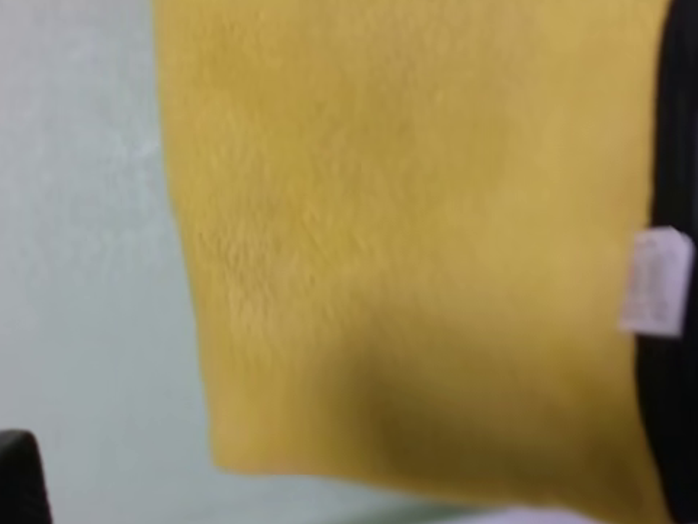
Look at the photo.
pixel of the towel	(x=412, y=206)
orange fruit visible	No
